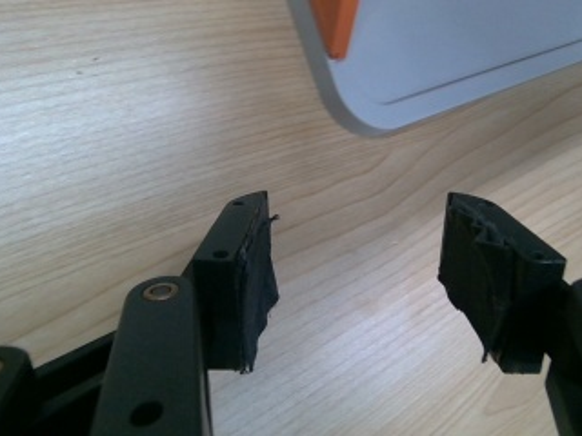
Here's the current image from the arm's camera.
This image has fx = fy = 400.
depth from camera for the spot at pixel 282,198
14.3 centimetres

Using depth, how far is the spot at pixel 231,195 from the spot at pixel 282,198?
1.8 centimetres

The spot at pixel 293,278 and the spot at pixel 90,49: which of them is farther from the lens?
The spot at pixel 293,278

